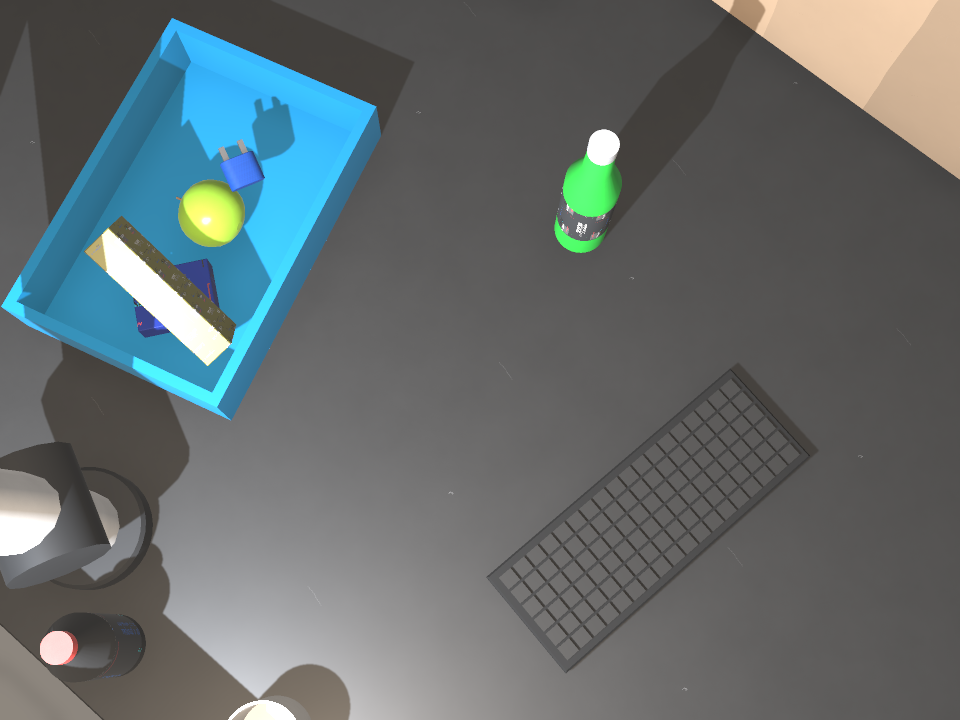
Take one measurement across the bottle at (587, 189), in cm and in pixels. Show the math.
Real size ≈ 5.8 cm
Opposite edges: (563, 184), (617, 197)
Size in the image = √((617 − 563)² + (197 − 184)²) = 56 px
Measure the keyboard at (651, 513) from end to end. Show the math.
Real size ≈ 35.7 cm
Opposite edges: (526, 625), (768, 410)
Size in the image = √((768 − 526)² + (625 − 410)²) = 324 px
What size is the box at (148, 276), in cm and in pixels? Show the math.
Real size ≈ 16.7 cm
Opposite edges: (102, 233), (225, 348)
Size in the image = √((225 − 102)² + (348 − 233)²) = 168 px
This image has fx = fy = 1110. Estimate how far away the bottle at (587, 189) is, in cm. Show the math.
Depth = focal length × real size / size in the image = 1110 × 5.8 / 56 = 115.0 cm
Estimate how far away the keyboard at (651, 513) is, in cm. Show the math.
Depth = focal length × real size / size in the image = 1110 × 35.7 / 324 = 122.3 cm
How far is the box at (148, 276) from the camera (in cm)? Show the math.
Depth = focal length × real size / size in the image = 1110 × 16.7 / 168 = 110.3 cm
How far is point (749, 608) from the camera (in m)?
1.195
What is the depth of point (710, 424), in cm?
122.6
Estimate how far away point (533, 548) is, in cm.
119.1
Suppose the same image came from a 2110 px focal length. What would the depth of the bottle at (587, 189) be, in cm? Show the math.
Depth = focal length × real size / size in the image = 2110 × 5.8 / 56 = 218.5 cm
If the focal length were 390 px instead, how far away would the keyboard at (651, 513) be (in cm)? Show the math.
Depth = focal length × real size / size in the image = 390 × 35.7 / 324 = 43.0 cm
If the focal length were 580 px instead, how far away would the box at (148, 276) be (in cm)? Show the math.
Depth = focal length × real size / size in the image = 580 × 16.7 / 168 = 57.7 cm
